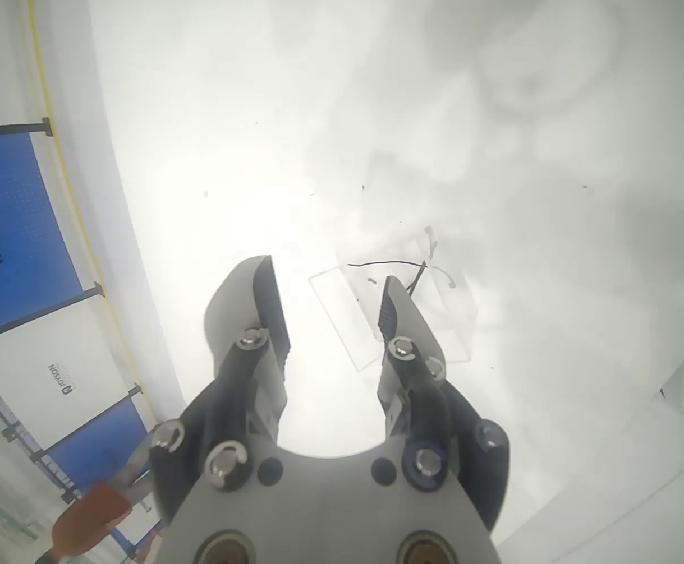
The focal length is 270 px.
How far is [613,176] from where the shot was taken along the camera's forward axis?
140 millimetres

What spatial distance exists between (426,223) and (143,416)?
177.76 inches

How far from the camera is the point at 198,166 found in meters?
0.278

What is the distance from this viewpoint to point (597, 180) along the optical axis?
144 mm

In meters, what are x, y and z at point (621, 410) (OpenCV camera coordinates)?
(0.204, 0.093, 0.183)

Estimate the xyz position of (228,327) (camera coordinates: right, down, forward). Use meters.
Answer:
(-0.039, 0.015, 0.090)

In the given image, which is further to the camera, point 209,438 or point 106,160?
point 106,160

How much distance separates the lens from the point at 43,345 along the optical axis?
2.167 m

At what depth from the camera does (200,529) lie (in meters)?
0.047

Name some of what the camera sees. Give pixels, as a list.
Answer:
- clear box [344, 315]

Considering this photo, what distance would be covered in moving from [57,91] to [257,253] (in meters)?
2.541

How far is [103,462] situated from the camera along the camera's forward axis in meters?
2.903

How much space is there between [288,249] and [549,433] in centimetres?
28.3

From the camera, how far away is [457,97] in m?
0.159

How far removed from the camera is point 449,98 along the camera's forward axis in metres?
0.161

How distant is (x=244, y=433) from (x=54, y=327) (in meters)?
3.423

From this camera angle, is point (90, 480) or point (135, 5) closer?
point (135, 5)

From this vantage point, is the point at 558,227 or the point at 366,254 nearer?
the point at 558,227
